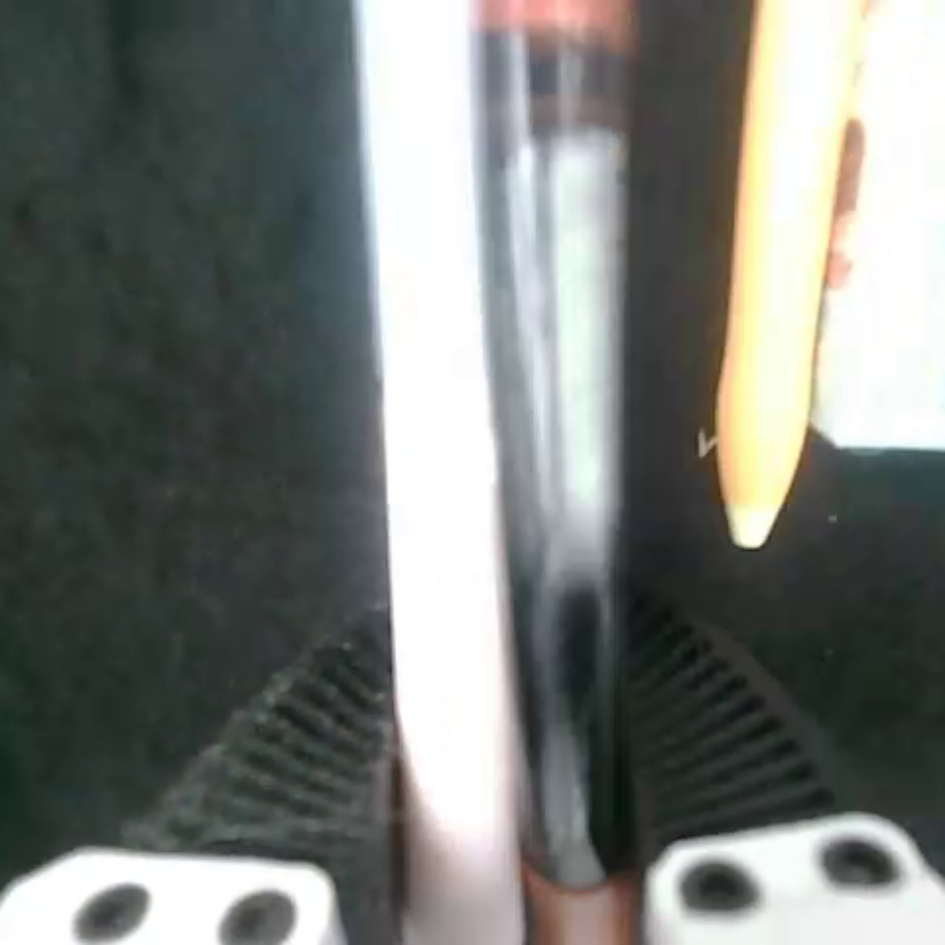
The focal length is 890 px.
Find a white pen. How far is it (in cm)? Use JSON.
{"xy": [428, 394], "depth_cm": 9.0}
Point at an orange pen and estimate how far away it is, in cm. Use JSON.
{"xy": [784, 256], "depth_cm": 10.6}
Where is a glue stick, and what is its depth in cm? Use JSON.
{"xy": [932, 219], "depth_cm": 10.7}
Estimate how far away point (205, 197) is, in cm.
10.7
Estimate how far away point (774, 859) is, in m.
0.078
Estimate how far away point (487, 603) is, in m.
0.095
